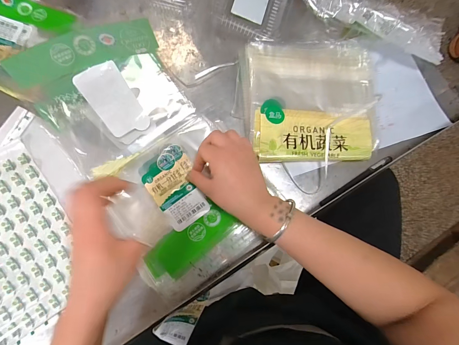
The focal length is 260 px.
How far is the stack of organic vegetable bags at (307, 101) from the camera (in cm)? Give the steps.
Endpoints: (242, 100), (376, 101)
Actual size ≈ 22.1 cm
Size in pixels = √((376 − 242)² + (101 − 100)²) = 134 px
Depth = focal length × actual size / size in pixels = 260 × 22.1 / 134 = 42.9 cm
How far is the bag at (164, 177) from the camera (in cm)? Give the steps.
Endpoints: (147, 146), (209, 277)
Actual size ≈ 21.6 cm
Size in pixels = √((209 − 147)² + (277 − 146)²) = 145 px
Depth = focal length × actual size / size in pixels = 260 × 21.6 / 145 = 38.7 cm
